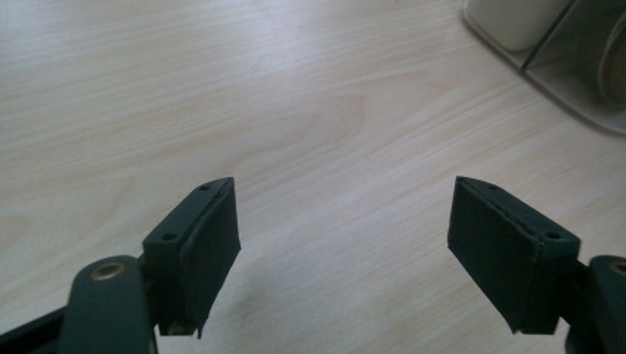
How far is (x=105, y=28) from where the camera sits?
0.663 ft

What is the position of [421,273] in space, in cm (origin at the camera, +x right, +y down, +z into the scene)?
(4.5, 4.1, 13.4)

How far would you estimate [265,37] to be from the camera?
0.21 metres

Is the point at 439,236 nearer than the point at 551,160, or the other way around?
the point at 439,236

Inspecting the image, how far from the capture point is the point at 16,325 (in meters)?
0.12

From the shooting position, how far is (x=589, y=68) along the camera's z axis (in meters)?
0.18

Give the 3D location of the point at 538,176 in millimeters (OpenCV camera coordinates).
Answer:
(116, -1, 164)

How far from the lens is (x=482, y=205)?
0.274 feet

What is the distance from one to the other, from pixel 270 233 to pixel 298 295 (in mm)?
29

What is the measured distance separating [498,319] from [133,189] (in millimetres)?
165

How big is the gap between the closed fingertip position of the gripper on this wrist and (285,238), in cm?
3.8

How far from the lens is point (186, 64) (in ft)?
0.62

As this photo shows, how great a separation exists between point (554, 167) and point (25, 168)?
261 mm

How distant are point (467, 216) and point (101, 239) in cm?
14.0

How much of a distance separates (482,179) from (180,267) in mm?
148

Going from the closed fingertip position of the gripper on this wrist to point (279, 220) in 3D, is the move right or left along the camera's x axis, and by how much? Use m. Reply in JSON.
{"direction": "left", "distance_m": 0.024}

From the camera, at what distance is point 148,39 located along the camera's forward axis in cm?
20.0

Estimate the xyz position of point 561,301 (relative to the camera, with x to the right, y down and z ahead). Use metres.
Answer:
(0.052, 0.026, 0.067)

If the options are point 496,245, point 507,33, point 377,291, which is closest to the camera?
point 496,245

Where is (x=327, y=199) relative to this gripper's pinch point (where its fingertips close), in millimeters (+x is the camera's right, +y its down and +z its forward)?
(-3, 3, 36)

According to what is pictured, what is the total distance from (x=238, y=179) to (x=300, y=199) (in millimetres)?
31

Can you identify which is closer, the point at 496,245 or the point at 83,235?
the point at 496,245

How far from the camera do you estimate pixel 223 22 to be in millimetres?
213

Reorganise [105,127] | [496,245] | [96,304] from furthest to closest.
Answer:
[105,127] → [496,245] → [96,304]

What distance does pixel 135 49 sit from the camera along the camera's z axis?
19.4 centimetres

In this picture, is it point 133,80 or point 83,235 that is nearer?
point 83,235

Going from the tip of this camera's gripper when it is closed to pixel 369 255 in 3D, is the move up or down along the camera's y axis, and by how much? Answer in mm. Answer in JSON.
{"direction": "down", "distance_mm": 26}
